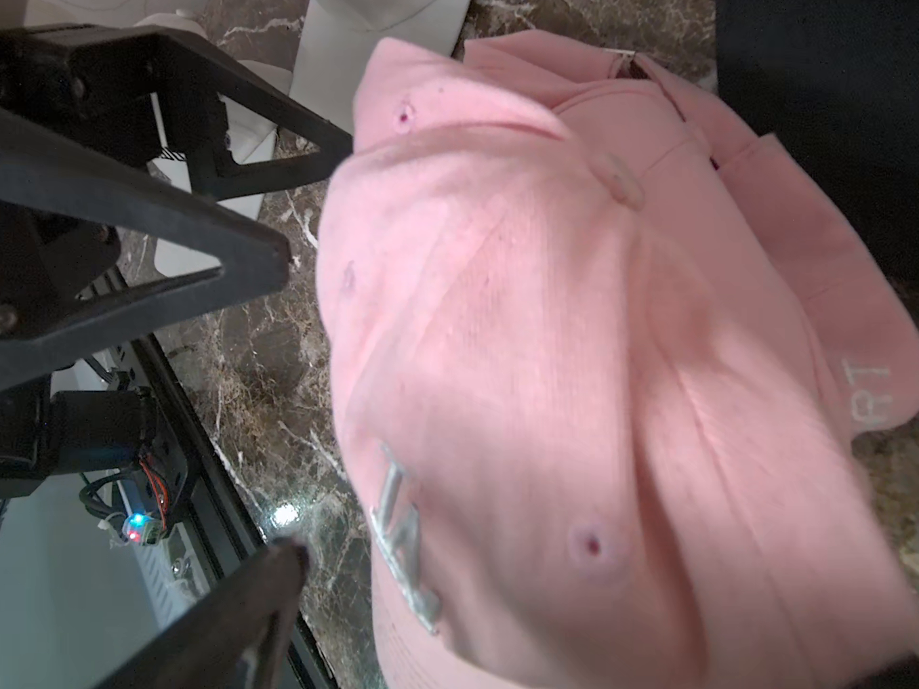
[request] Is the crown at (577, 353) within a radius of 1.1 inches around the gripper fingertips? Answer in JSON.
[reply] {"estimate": false}
